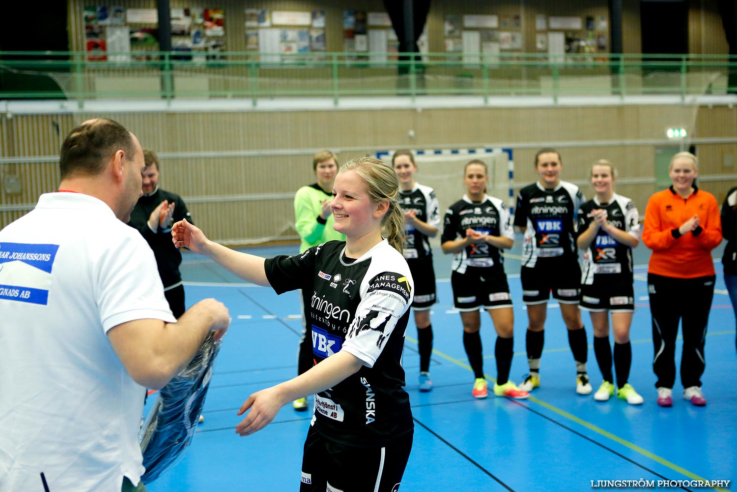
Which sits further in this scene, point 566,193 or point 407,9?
point 407,9

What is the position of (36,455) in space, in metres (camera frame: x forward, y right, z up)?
(1.65, -0.85, -0.53)

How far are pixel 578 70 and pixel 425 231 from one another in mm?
16092

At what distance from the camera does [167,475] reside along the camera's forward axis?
414cm

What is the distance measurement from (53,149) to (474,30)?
14602 millimetres

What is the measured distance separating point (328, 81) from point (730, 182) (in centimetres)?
1395

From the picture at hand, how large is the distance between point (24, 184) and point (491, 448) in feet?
50.7

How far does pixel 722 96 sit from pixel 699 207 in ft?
62.0

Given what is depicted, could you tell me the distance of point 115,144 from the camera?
1.86 m

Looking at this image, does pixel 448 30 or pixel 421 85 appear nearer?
pixel 421 85

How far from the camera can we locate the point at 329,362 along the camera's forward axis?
205cm

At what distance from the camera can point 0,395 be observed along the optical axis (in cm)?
171

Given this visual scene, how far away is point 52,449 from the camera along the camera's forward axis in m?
1.65

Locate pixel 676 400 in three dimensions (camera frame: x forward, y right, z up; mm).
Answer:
(5281, 2516, -1257)

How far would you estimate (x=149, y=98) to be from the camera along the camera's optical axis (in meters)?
16.8

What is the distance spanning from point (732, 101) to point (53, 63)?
20377 millimetres

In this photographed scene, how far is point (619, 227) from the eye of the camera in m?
5.39

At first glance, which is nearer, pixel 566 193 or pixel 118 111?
pixel 566 193

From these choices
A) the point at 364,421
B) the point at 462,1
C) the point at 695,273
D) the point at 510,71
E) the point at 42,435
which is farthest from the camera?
the point at 462,1

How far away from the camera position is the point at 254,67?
57.1 feet

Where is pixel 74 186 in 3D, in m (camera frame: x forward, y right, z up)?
(1.83, -0.83, 0.17)

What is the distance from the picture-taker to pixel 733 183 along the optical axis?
2152 centimetres

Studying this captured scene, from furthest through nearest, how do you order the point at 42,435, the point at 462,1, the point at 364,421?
the point at 462,1 > the point at 364,421 > the point at 42,435
